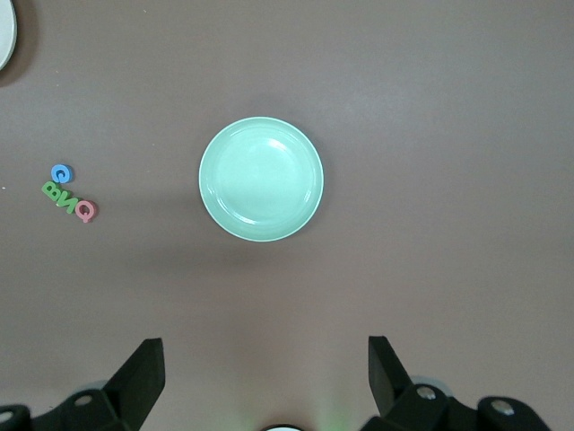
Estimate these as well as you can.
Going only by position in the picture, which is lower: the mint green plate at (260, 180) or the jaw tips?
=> The jaw tips
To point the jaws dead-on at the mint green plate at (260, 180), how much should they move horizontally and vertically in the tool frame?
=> Left: 0.032 meters / up: 0.072 meters
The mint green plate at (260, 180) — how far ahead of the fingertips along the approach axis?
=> About 0.421 meters
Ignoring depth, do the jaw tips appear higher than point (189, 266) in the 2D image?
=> No
